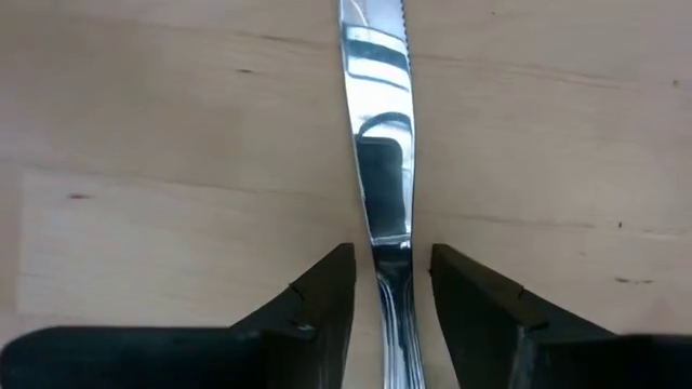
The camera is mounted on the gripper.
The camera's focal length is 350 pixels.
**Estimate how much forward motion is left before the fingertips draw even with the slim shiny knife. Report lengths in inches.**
~0.4 inches

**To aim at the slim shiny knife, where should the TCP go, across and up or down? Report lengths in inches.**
0.1 inches left, then 2.6 inches up

